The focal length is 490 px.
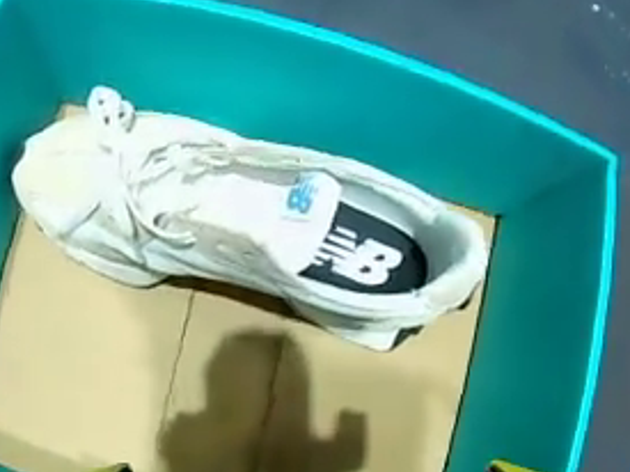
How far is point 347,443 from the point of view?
0.315 metres

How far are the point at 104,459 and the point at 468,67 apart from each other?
0.436 m

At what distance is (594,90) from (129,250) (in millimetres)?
471

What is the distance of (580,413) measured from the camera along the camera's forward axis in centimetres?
21.1

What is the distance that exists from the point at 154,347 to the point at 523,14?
474mm

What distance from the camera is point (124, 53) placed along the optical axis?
264 mm

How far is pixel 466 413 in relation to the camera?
1.067ft

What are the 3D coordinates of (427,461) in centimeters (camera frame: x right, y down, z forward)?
(8.4, 16.3, 32.2)

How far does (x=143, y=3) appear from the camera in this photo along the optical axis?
0.218m

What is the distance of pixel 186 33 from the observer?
23.8 centimetres

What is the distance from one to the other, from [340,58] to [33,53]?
0.196 metres

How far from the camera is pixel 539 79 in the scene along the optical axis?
1.401 ft

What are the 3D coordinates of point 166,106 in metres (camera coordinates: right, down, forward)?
(-0.101, -0.091, 0.315)

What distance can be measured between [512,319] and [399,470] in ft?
0.442

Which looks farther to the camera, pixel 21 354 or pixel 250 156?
pixel 21 354

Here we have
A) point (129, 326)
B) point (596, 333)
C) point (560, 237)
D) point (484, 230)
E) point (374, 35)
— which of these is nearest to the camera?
point (596, 333)

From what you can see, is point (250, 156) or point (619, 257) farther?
point (619, 257)

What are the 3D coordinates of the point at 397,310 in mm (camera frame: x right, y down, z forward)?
(42, 37, 243)

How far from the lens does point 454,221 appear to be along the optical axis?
0.242 meters

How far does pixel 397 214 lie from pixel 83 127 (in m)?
0.197

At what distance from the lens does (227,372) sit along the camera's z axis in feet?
1.022

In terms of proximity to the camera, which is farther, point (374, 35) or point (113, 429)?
point (374, 35)

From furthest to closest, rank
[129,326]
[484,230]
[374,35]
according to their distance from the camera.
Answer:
1. [374,35]
2. [484,230]
3. [129,326]
